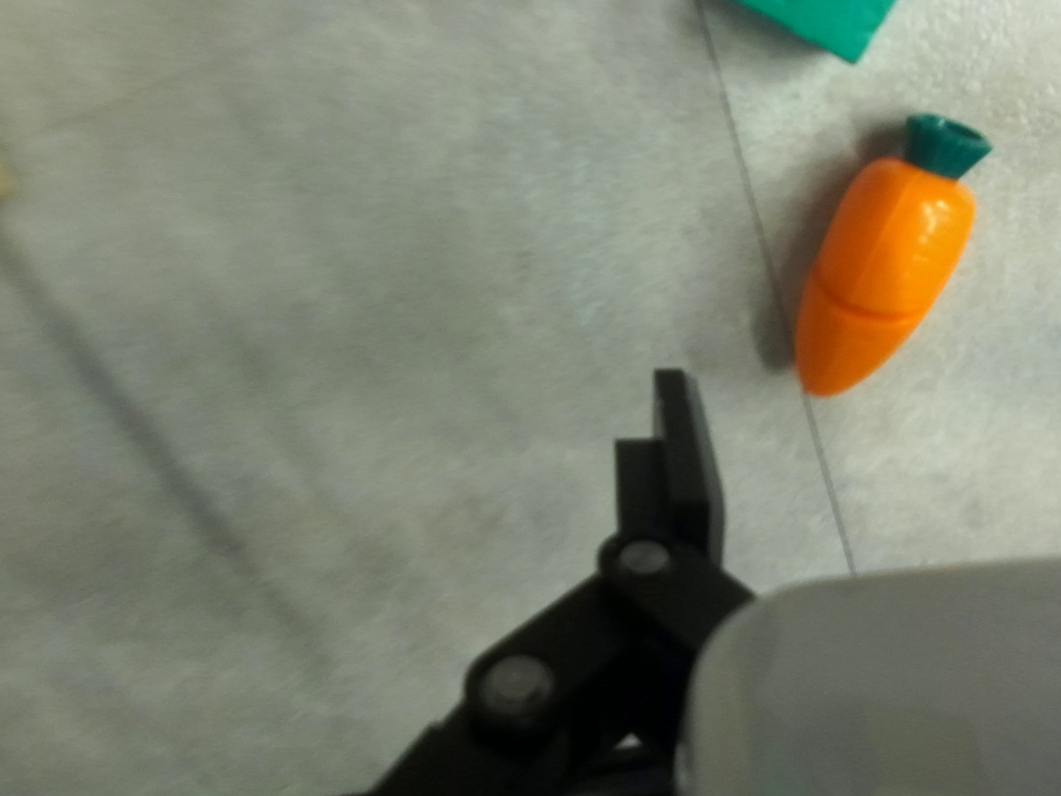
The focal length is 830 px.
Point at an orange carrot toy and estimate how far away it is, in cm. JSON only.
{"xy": [903, 224], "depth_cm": 20.6}
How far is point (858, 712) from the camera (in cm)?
7.0
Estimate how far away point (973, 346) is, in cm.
25.5
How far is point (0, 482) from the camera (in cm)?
30.1
